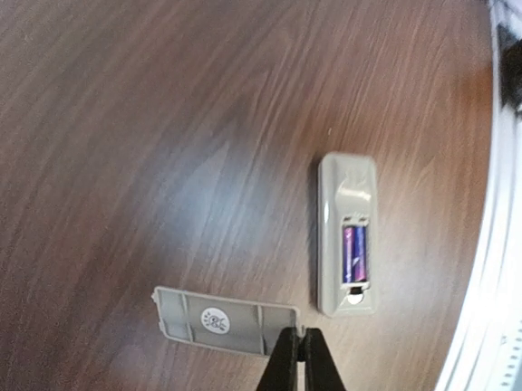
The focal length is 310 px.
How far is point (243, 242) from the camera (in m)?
0.230
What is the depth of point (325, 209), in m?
0.235
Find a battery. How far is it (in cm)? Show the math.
Location: (359, 260)
Opposite edges: (359, 226), (359, 281)
Apparent span = 281 - 226 = 55 px
Physical span ≈ 4.2 cm
Distance = focal length × physical span / apparent span = 310 × 4.2 / 55 = 23.7 cm
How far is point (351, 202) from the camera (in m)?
0.235
